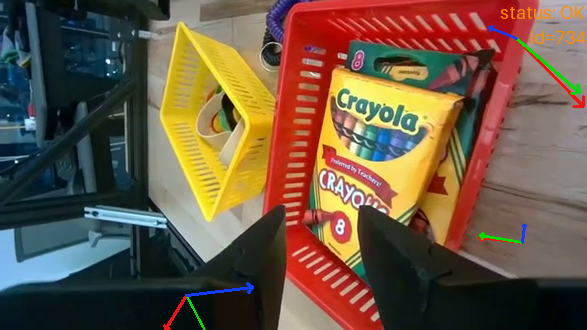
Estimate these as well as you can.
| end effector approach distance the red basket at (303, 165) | 9 cm. |
